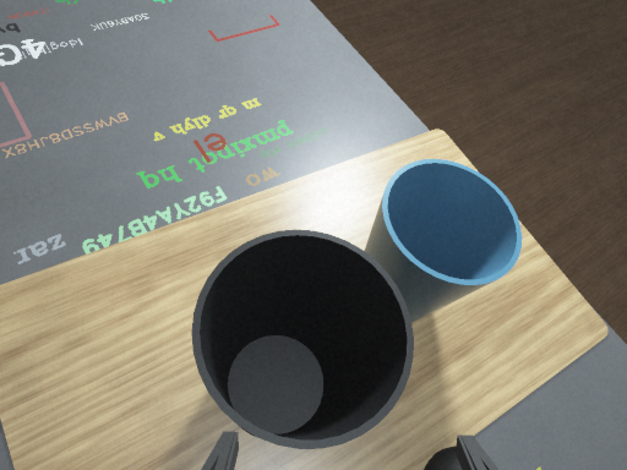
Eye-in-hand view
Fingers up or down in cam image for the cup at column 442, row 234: up
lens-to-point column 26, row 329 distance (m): 0.266
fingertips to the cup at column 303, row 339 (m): 0.143
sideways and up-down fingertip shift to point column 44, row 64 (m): left 0.231, up 0.130
